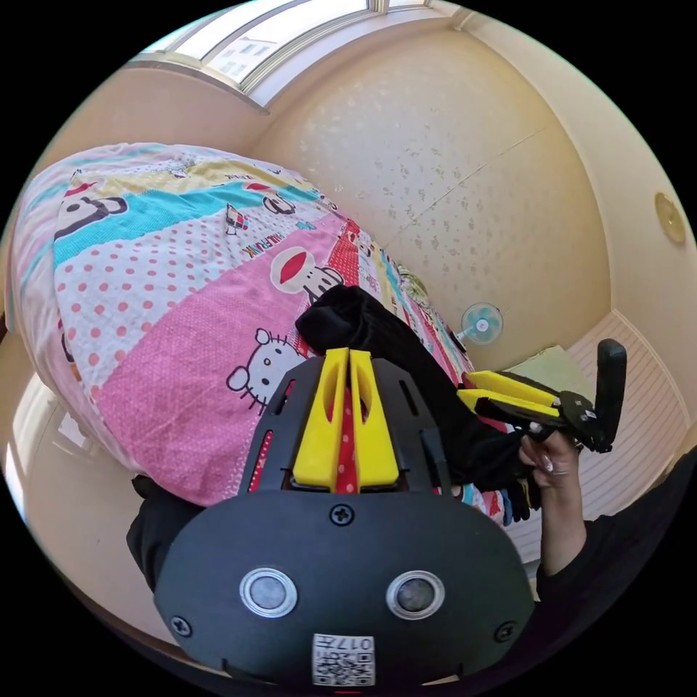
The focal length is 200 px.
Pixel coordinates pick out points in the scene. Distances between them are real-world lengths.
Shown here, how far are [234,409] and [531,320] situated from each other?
2728mm

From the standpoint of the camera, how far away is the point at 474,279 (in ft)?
5.250

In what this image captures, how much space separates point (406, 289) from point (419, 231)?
578 mm

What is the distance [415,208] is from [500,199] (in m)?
0.777

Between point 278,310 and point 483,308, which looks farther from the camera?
point 483,308

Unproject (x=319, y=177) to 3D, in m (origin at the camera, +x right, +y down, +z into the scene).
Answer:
(-0.250, -1.377, 1.208)

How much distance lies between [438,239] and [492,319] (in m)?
0.817

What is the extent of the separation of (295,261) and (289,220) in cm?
24.8

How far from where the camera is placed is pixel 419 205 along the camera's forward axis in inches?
50.63

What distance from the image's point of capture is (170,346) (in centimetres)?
13.0

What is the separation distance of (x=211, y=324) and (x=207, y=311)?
0.018 m

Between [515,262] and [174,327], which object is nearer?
[174,327]

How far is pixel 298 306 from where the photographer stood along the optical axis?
31.5cm

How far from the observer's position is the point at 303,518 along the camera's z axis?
0.046 metres

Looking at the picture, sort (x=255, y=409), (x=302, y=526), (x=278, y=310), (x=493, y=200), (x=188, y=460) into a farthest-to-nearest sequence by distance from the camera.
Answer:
(x=493, y=200) → (x=278, y=310) → (x=255, y=409) → (x=188, y=460) → (x=302, y=526)

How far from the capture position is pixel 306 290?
379 millimetres

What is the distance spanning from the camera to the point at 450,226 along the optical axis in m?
1.354

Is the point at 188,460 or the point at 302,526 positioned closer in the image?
the point at 302,526

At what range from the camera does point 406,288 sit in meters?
1.321

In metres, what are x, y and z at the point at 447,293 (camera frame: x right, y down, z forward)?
(0.875, -0.576, 1.710)

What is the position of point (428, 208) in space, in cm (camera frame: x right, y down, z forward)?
(59.9, -115.6, 129.2)

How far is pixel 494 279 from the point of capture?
157.1 cm

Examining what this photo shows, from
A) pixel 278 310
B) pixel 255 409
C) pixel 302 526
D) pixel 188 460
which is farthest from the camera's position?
pixel 278 310
